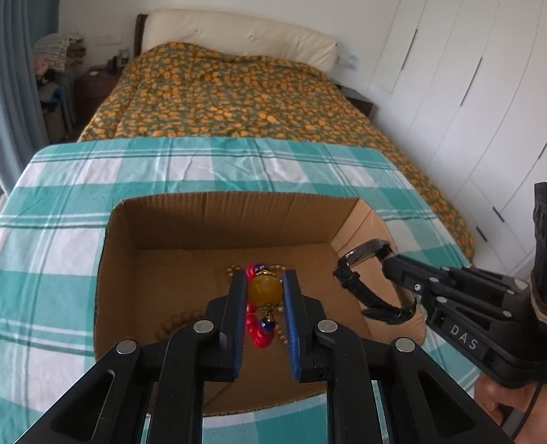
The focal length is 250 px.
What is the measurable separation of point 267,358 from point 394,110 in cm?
260.2

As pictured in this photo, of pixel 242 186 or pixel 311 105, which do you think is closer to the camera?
pixel 242 186

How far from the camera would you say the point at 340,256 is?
353 millimetres

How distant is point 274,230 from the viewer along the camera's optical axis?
316 mm

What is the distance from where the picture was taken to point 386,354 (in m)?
0.065

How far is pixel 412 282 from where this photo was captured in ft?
0.523

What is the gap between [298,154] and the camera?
0.535 metres

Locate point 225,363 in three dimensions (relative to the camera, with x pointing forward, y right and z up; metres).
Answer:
(0.061, -0.013, -0.039)

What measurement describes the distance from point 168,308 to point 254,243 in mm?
136

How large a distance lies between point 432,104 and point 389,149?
37.73 inches

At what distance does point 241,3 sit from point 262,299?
2.275m

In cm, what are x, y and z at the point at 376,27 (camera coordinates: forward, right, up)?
(188.0, 108.8, 196.6)

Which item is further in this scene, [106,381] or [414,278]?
[414,278]

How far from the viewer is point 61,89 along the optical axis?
118.2 cm

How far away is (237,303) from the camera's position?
0.086 meters

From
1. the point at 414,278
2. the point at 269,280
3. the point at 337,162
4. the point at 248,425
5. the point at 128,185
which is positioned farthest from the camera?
the point at 337,162

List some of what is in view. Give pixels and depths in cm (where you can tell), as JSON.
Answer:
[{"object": "red bead bracelet", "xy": [259, 325]}, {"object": "open cardboard box", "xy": [224, 208], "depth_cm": 26.7}]

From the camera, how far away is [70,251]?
25.2 cm
